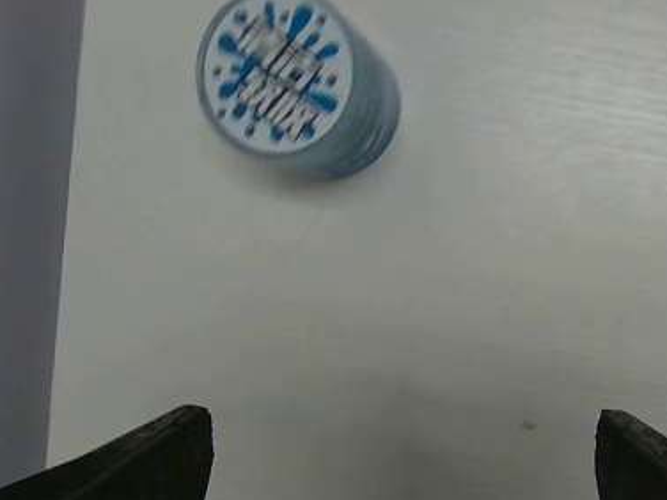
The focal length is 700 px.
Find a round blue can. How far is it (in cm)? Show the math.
Location: (298, 91)
Endpoints: (218, 11), (370, 163)
Apparent size = sqrt((370 - 218)^2 + (163 - 11)^2) = 215 px
Actual size ≈ 8.5 cm
Distance from the camera = focal length * actual size / apparent size = 700 * 8.5 / 215 = 27.7 cm
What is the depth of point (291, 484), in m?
0.36
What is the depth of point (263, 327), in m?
0.35
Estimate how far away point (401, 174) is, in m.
0.32
